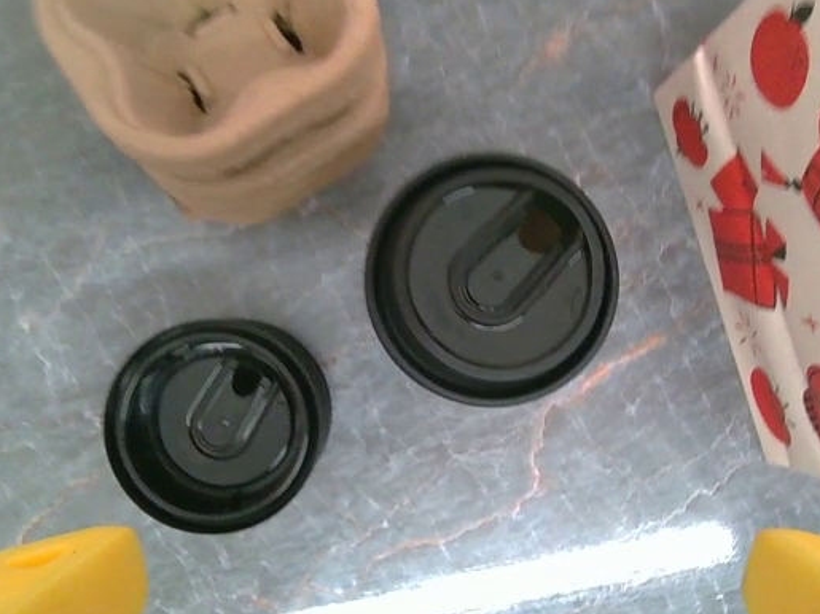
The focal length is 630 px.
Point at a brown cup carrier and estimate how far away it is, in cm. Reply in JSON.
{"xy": [228, 62], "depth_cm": 25.0}
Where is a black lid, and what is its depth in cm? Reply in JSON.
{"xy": [494, 275], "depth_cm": 20.8}
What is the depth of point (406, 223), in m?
0.206
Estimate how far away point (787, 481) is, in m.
0.338
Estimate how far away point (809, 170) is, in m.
0.235
